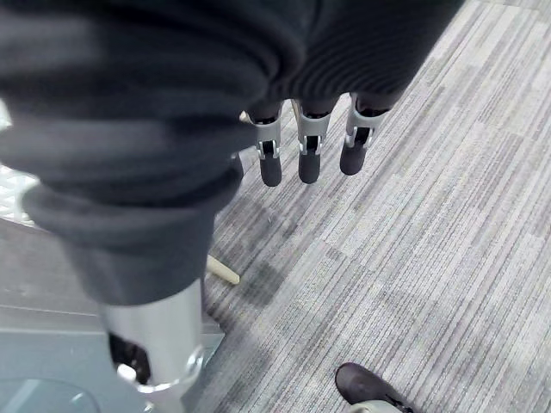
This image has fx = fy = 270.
(1) If I'm looking through this camera, how far away is the spot at (142, 217) in cm? A rough figure will do.
Solution: The picture puts the spot at (142, 217) at a depth of 6 cm.
(2) Next, the distance between the spot at (515, 361) and the spot at (142, 217). (Unit: cm) A rough figure will do.
Solution: Between the spot at (515, 361) and the spot at (142, 217), the distance is 64 cm.
(3) Camera distance of the spot at (424, 48) in cm? A rough figure will do.
Solution: The distance from the camera to the spot at (424, 48) is 7 cm.
(4) depth of the spot at (357, 182) relative to the spot at (241, 393), how much more
(Unit: cm) A rough figure will do.
Solution: The range offset of the spot at (357, 182) beyond the spot at (241, 393) is 10 cm.
(5) How far off is the spot at (445, 154) from whoever took this picture in cm? A rough figure will do.
Solution: The z-distance from the camera to the spot at (445, 154) is 61 cm.
(6) Give the depth of the spot at (515, 361) relative to the camera. (Unit: cm) A rough figure will do.
Solution: From where the picture was taken, the spot at (515, 361) is about 45 cm away.
(7) Depth to the spot at (498, 202), please. (Unit: cm) A rough figure will do.
Solution: The spot at (498, 202) is at a depth of 55 cm.
